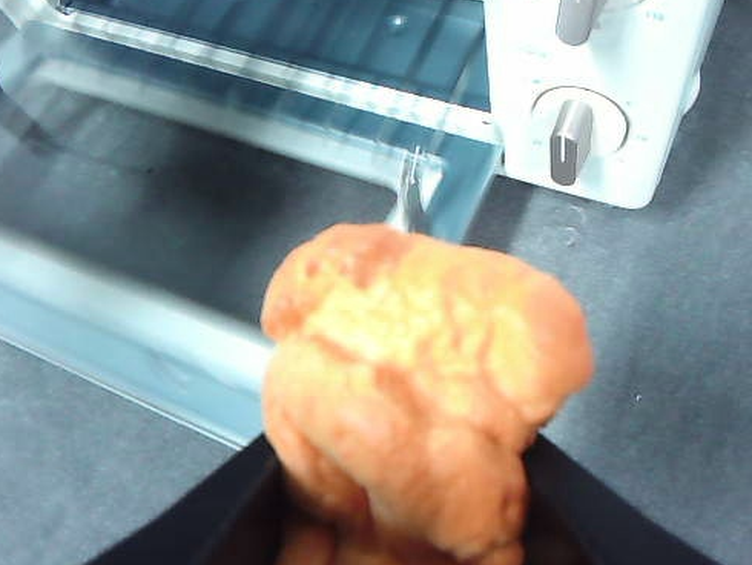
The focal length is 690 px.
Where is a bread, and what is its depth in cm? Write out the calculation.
Position in the image: (415, 381)
Endpoints: (266, 432), (536, 432)
Size in pixels = 536 - 266 = 270 px
True size ≈ 3.8 cm
Distance = focal length × true size / size in pixels = 690 × 3.8 / 270 = 9.7 cm
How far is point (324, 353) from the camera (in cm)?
9.4
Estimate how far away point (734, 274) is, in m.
0.31
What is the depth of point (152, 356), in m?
0.34
